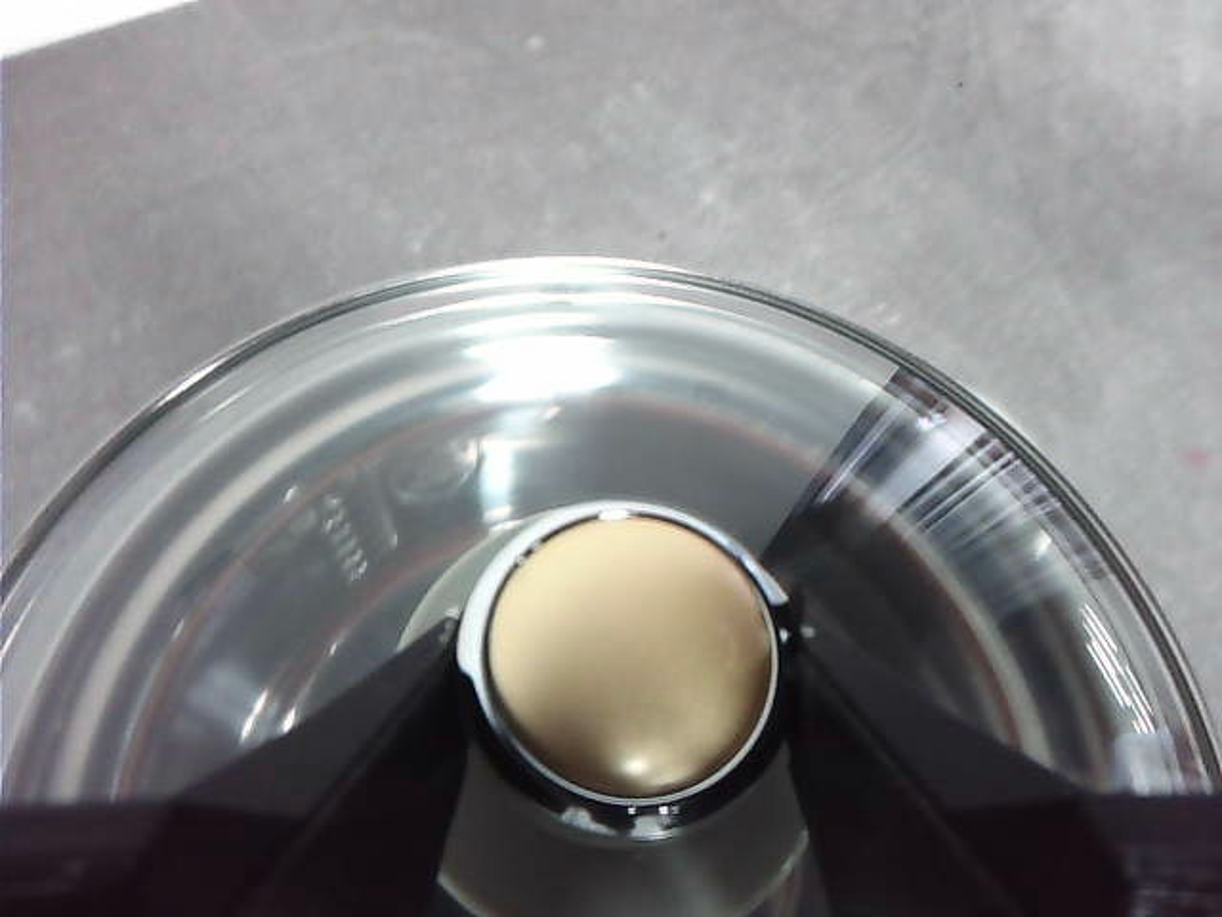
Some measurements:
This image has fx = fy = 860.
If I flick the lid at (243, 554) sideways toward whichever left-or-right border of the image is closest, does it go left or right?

Left

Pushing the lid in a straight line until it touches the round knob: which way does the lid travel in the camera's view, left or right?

Right

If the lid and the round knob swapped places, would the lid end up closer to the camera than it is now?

Yes

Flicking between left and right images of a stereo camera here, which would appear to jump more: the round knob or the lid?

The round knob

